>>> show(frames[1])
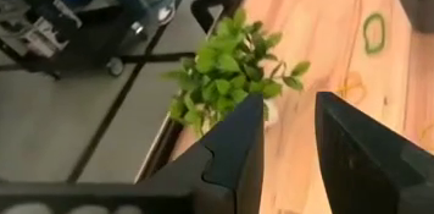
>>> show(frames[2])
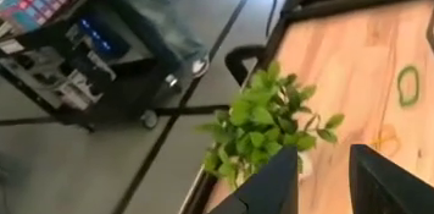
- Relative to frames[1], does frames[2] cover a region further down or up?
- Up.
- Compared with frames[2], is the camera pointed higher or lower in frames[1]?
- Lower.
